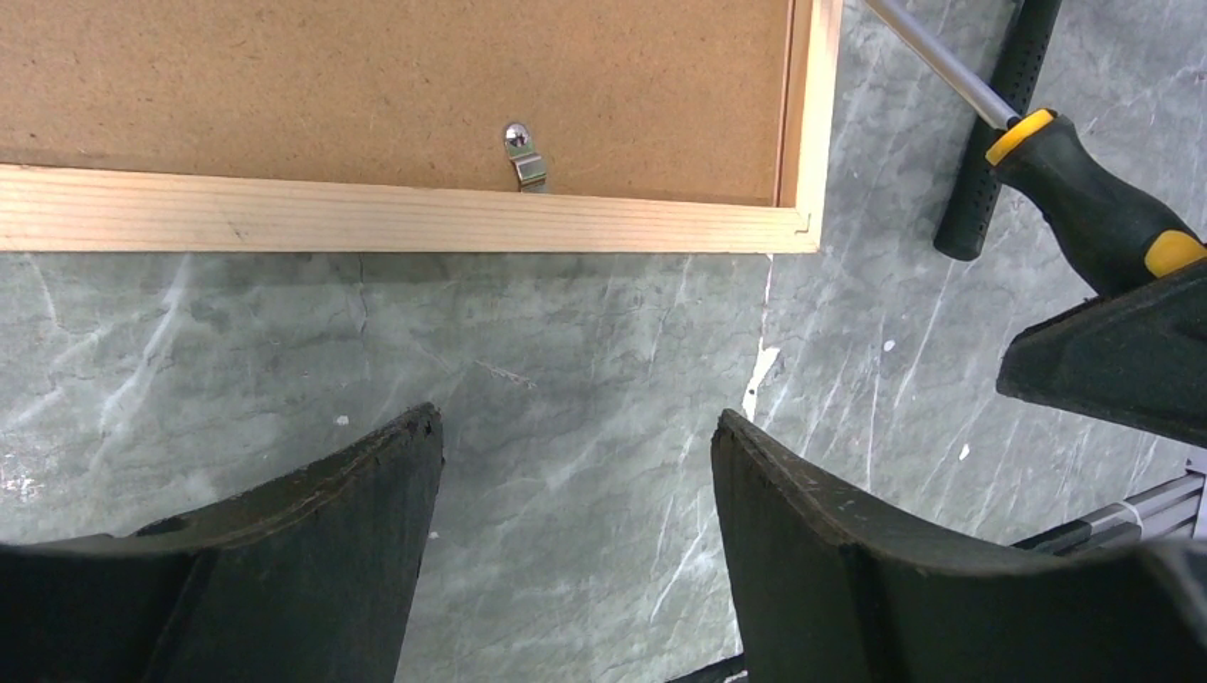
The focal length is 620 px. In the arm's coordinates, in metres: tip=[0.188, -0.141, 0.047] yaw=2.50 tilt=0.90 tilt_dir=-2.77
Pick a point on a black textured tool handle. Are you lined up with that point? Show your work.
Black textured tool handle: at (1028, 34)
Going straight down, the gripper lands at: (507, 386)
Error right in the image ≈ 0.253 m
Error up in the image ≈ 0.139 m
Image right, in the arm's axes = (cos(yaw), sin(yaw)) = (cos(2.50), sin(2.50)) = (-0.801, 0.598)
Image up, in the arm's axes = (-sin(yaw), cos(yaw)) = (-0.598, -0.801)
Move = error right × image right + error up × image up = 0.253 × (-0.801, 0.598) + 0.139 × (-0.598, -0.801) = (-0.286, 0.040) m
Goal = tip + move = (0.188, -0.141) + (-0.286, 0.040) = (-0.098, -0.101) m
Length of the move = √((-0.286)² + 0.040²) = 0.289 m
Lined up (within 0.02 m)? 0.289 ≥ 0.02, so no
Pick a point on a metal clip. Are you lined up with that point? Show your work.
Metal clip: at (517, 138)
Going straight down, the gripper lands at: (507, 386)
Error right in the image ≈ -0.002 m
Error up in the image ≈ 0.068 m
Image right, in the arm's axes = (cos(yaw), sin(yaw)) = (cos(2.50), sin(2.50)) = (-0.801, 0.598)
Image up, in the arm's axes = (-sin(yaw), cos(yaw)) = (-0.598, -0.801)
Move = error right × image right + error up × image up = -0.002 × (-0.801, 0.598) + 0.068 × (-0.598, -0.801) = (-0.039, -0.056) m
Goal = tip + move = (0.188, -0.141) + (-0.039, -0.056) = (0.149, -0.197) m
Length of the move = √((-0.039)² + (-0.056)²) = 0.068 m
Lined up (within 0.02 m)? 0.068 ≥ 0.02, so no
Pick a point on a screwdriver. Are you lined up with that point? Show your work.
Screwdriver: at (1125, 241)
Going straight down, the gripper lands at: (507, 386)
Error right in the image ≈ 0.112 m
Error up in the image ≈ 0.044 m
Image right, in the arm's axes = (cos(yaw), sin(yaw)) = (cos(2.50), sin(2.50)) = (-0.801, 0.598)
Image up, in the arm's axes = (-sin(yaw), cos(yaw)) = (-0.598, -0.801)
Move = error right × image right + error up × image up = 0.112 × (-0.801, 0.598) + 0.044 × (-0.598, -0.801) = (-0.116, 0.032) m
Goal = tip + move = (0.188, -0.141) + (-0.116, 0.032) = (0.072, -0.109) m
Length of the move = √((-0.116)² + 0.032²) = 0.120 m
Lined up (within 0.02 m)? 0.120 ≥ 0.02, so no
